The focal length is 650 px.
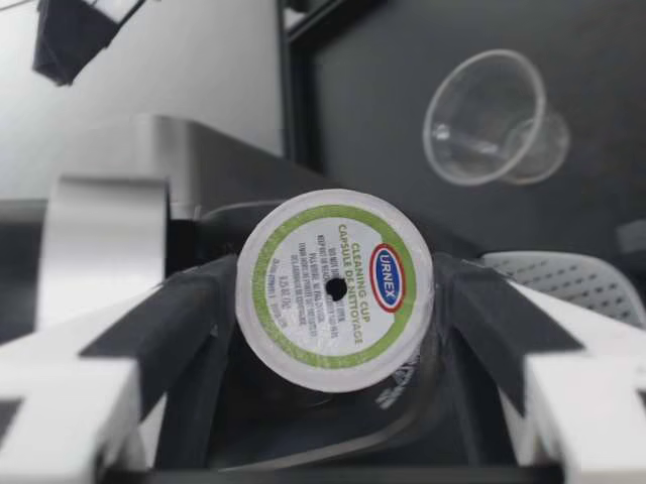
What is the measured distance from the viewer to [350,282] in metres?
0.128

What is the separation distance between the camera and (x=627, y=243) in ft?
1.345

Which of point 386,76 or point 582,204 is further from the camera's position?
point 386,76

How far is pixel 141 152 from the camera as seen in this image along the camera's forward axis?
0.952 feet

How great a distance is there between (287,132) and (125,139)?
1.289 ft

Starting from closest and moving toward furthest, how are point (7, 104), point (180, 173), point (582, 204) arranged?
point (180, 173)
point (582, 204)
point (7, 104)

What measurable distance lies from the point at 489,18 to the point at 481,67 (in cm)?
11.3

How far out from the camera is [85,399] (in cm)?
6.2

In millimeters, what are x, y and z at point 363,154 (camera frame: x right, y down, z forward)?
(19, -79, 602)

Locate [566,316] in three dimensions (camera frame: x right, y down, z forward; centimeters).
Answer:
(2.8, 1.0, 8.2)

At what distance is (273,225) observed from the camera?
0.132 meters

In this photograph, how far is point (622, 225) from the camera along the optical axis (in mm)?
414

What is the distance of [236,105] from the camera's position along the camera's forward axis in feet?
2.204

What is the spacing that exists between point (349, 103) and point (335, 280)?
0.518 m

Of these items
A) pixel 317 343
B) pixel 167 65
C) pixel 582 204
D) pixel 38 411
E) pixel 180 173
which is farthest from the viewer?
pixel 167 65

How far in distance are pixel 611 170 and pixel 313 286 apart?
353 millimetres

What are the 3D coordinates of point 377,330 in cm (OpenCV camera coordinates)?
(0.7, 1.8, 12.6)

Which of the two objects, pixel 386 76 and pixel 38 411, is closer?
pixel 38 411

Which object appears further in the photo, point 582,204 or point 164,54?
point 164,54

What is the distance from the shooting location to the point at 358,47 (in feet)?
2.071

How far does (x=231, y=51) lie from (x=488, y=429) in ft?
2.120

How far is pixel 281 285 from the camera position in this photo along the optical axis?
129 millimetres

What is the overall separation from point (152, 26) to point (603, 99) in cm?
42.8
